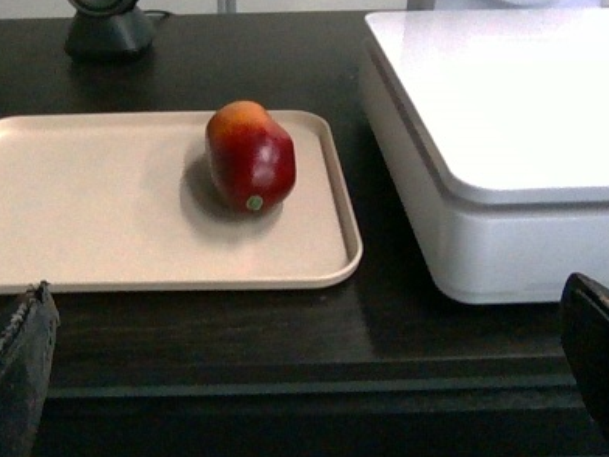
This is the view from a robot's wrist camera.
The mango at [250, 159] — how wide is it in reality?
5.9cm
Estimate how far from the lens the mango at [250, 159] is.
41.5cm
